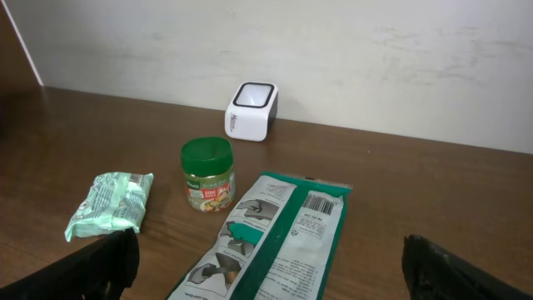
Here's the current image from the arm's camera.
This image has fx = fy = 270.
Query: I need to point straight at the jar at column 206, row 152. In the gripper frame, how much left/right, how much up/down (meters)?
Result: left 0.074 m; down 0.074 m
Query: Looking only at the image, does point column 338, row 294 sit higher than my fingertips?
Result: no
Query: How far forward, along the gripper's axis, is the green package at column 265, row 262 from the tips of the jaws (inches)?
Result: 5.1 in
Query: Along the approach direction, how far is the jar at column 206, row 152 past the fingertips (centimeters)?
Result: 23.4 cm
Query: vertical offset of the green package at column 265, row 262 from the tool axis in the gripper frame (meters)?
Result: down 0.149 m
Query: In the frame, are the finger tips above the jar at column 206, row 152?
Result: no
